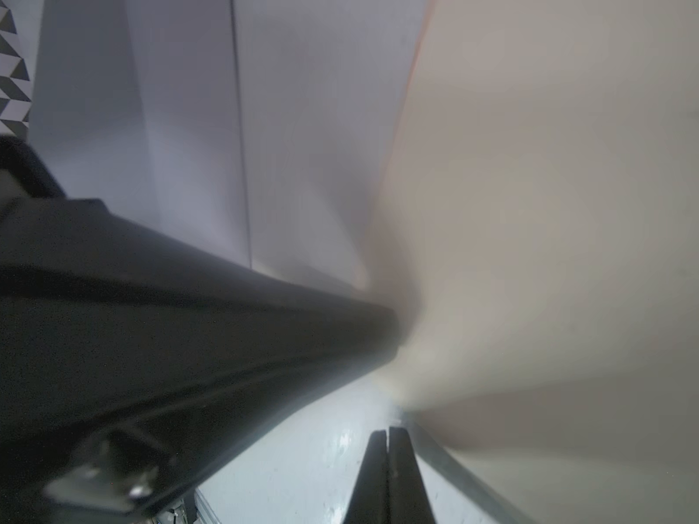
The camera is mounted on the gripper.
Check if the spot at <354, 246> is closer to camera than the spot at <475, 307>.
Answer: no
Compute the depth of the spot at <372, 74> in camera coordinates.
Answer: 73 mm
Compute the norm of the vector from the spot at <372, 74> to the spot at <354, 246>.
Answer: 44 mm
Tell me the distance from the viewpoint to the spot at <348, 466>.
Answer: 118 mm
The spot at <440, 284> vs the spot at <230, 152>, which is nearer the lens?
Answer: the spot at <440, 284>
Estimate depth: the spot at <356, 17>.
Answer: 71 mm
